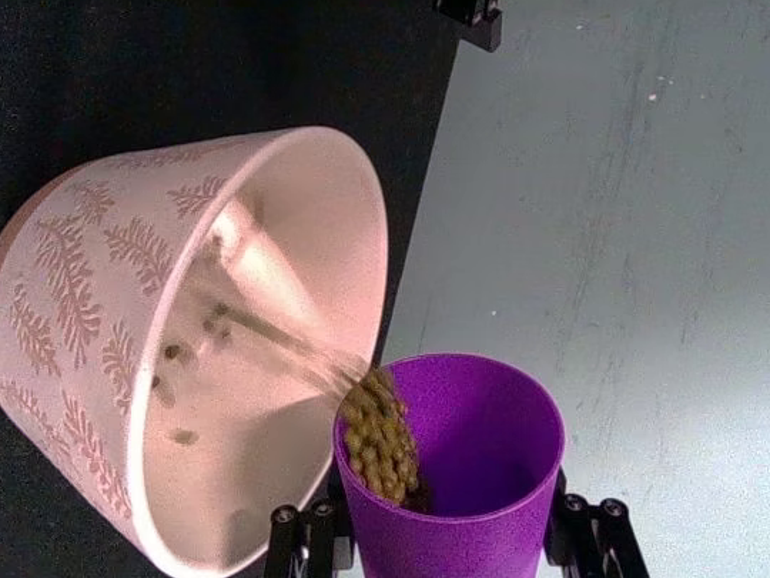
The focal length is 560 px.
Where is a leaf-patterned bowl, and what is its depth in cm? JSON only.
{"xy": [77, 274], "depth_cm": 12.8}
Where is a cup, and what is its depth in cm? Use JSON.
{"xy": [451, 465], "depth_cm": 16.4}
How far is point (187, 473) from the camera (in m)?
0.19
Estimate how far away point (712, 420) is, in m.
0.67
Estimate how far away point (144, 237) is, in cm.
12.3
